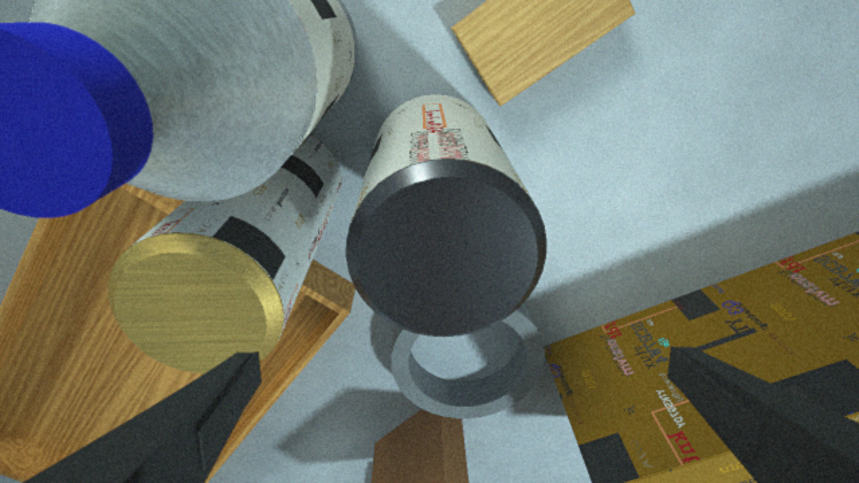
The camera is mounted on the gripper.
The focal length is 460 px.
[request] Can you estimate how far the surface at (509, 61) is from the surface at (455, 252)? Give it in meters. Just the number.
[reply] 0.120
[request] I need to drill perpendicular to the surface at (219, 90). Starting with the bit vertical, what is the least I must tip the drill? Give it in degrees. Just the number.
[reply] 60
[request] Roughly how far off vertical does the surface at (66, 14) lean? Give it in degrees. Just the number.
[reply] 30
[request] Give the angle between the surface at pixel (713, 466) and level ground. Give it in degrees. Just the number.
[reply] 1
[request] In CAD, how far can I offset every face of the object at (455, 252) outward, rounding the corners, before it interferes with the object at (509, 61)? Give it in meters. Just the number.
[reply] 0.010
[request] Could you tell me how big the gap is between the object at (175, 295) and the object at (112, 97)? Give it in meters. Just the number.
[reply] 0.007
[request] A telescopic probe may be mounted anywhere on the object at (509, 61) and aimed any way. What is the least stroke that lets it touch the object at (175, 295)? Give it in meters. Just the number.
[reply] 0.087
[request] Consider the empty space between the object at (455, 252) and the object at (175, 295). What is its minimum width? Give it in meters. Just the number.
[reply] 0.020
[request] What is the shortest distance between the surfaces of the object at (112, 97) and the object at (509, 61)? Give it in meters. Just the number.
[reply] 0.046
